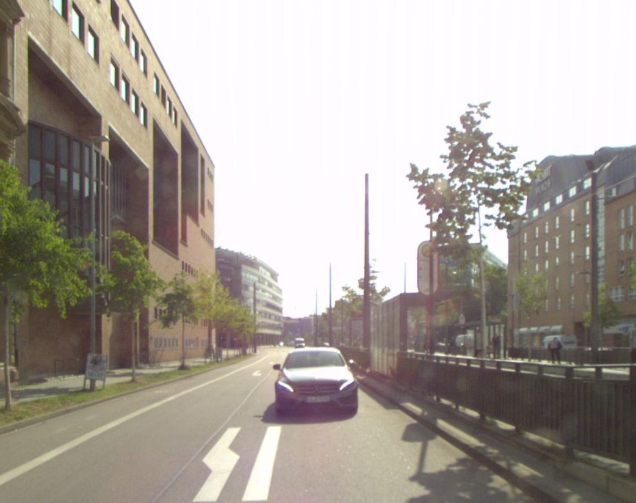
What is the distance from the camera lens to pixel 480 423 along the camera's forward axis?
8.42 m

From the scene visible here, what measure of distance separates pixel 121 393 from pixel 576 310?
6696cm

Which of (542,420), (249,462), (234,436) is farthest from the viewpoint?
(234,436)

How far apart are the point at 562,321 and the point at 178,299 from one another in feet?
198

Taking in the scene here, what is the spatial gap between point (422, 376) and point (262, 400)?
5473mm

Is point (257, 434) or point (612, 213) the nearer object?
point (257, 434)

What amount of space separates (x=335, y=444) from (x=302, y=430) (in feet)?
5.51

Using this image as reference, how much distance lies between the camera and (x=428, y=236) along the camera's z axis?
413 inches

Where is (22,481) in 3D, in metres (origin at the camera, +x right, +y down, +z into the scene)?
(-3.95, 3.03, 6.81)

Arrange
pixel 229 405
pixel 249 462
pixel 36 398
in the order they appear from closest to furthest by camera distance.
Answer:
pixel 249 462 → pixel 229 405 → pixel 36 398

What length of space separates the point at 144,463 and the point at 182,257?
3851 centimetres

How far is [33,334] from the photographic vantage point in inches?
867

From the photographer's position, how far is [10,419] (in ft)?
38.7

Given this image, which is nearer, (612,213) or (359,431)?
(359,431)

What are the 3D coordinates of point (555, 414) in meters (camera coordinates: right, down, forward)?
(2.60, 1.79, 6.00)

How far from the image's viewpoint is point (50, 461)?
7970mm

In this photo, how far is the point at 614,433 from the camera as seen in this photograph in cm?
485

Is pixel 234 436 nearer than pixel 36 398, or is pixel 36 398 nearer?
pixel 234 436

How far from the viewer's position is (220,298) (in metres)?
41.3

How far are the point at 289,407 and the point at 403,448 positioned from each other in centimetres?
457

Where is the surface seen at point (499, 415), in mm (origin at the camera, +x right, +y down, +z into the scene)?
(2556, 2335, 7704)

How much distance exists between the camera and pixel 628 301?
60.9 meters

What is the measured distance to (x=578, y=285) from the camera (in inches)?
2835
